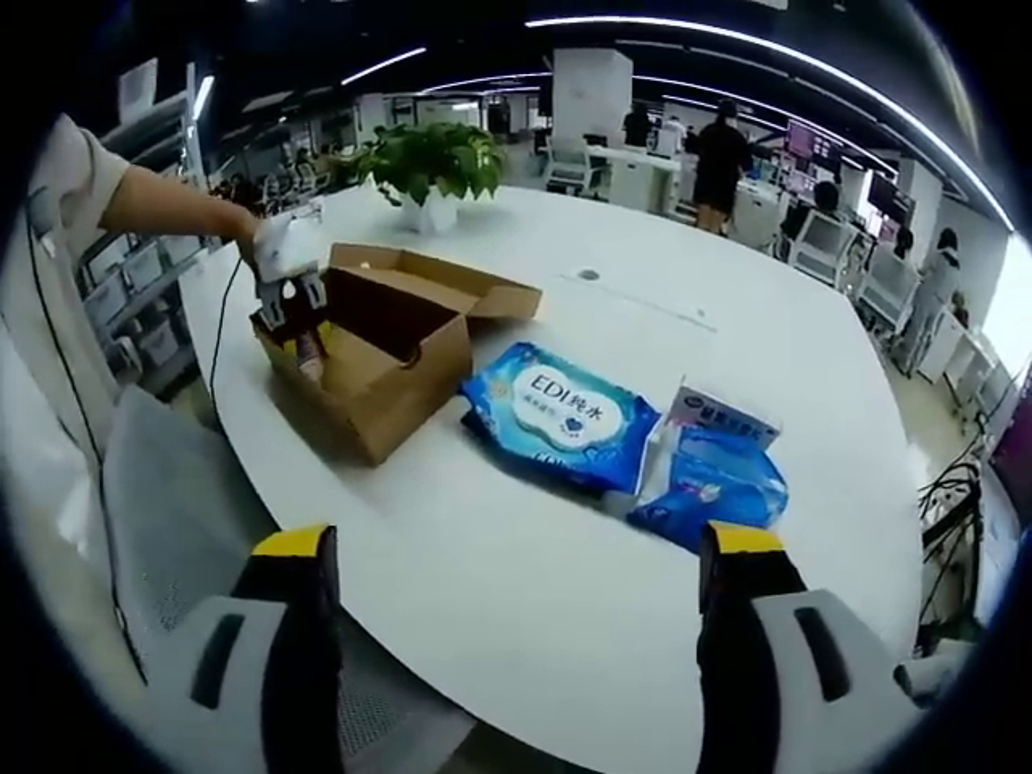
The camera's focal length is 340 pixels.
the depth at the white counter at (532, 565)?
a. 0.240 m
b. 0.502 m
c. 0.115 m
a.
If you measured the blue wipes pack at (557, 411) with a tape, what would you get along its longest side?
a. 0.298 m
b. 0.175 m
b.
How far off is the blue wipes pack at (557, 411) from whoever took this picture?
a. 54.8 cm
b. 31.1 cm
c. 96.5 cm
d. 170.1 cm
b.
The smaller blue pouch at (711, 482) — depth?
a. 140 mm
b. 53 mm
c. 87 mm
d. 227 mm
d.
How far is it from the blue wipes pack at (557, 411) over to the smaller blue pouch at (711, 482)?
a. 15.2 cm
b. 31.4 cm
a.
